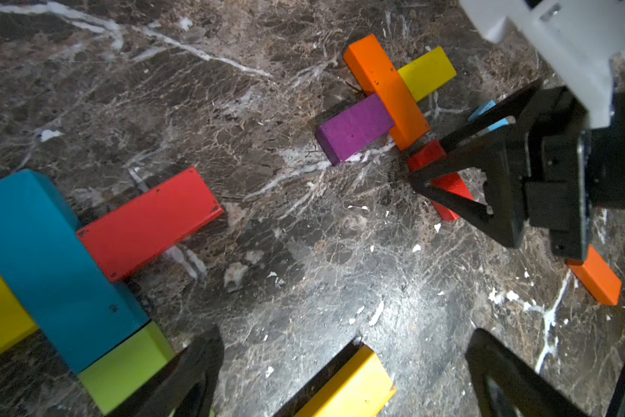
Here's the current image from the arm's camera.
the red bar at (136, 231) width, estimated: 1.2 in
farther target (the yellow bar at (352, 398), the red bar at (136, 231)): the yellow bar
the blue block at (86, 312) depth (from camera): 4.7 in
